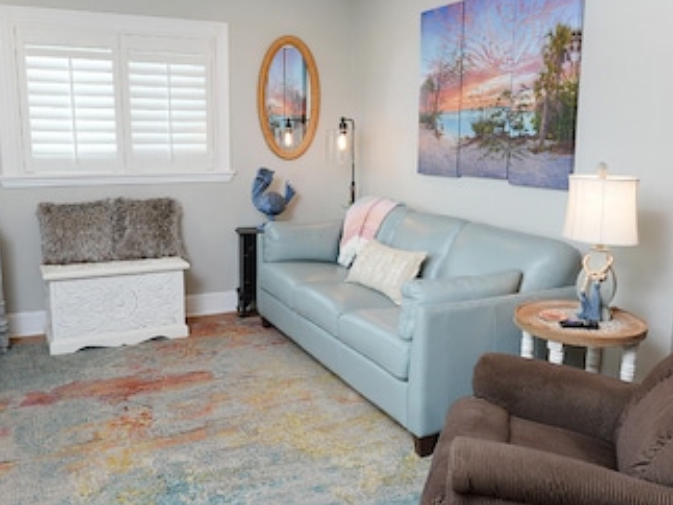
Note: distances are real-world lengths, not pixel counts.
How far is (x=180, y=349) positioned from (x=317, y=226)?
4.08ft

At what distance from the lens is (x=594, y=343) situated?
2456mm

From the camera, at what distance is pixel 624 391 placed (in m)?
2.21

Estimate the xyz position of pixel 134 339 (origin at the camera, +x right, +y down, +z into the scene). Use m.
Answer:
(-1.31, 0.56, 4.32)

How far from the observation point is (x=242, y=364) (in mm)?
3982

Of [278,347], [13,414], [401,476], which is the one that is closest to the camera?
[401,476]

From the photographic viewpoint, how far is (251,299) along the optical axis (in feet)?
16.2

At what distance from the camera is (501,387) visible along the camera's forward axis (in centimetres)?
229

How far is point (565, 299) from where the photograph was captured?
119 inches

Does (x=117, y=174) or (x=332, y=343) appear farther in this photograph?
(x=117, y=174)

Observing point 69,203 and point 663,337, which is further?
point 69,203

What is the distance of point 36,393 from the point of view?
3544mm

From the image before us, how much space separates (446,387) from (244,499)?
0.94 meters

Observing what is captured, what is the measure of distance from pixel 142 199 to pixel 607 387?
135 inches

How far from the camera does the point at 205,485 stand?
8.67 feet

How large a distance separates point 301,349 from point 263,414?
96 cm

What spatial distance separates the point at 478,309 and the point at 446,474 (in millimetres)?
1183

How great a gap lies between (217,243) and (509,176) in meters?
2.29

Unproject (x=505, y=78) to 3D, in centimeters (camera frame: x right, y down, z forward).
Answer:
(95, -98, 373)

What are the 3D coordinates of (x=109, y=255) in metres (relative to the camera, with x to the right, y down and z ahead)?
(-1.53, 0.02, 4.50)

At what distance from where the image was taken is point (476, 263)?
351 cm

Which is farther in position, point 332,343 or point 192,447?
point 332,343

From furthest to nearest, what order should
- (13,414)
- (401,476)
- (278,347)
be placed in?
1. (278,347)
2. (13,414)
3. (401,476)
